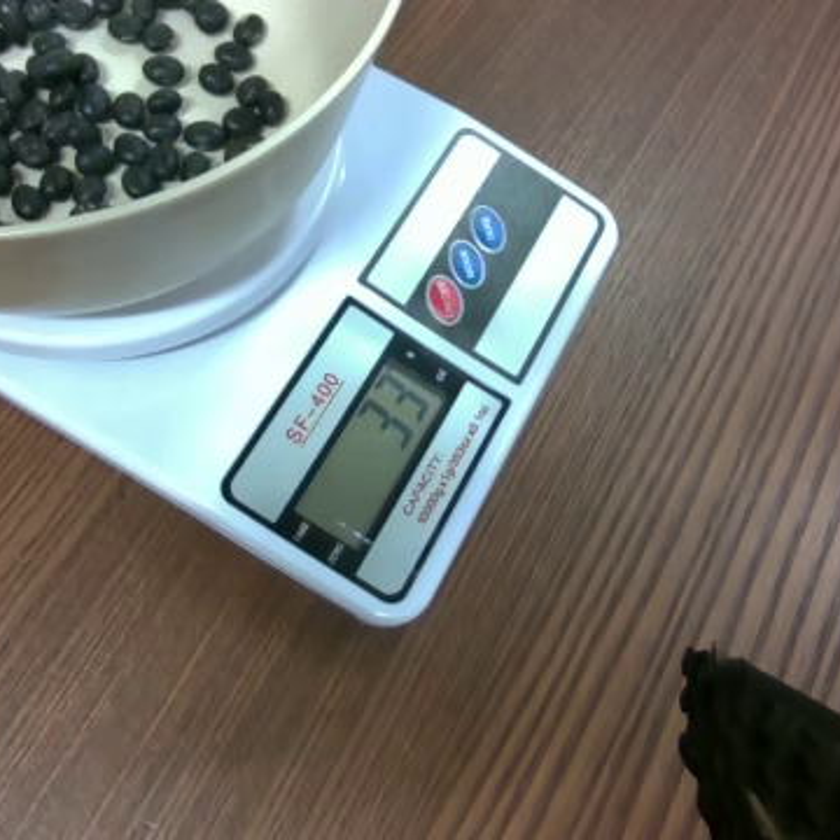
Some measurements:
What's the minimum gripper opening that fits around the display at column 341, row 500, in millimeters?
The display at column 341, row 500 is approximately 20 millimeters in width.
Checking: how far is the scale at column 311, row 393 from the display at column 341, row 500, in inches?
The estimated distance from the display at column 341, row 500 to the scale at column 311, row 393 is 1.2 inches.
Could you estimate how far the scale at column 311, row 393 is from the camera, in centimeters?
The camera sees the scale at column 311, row 393 at a depth of 20.7 centimeters.
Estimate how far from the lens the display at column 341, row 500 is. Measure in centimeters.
The z-distance from the camera to the display at column 341, row 500 is 20.1 centimeters.
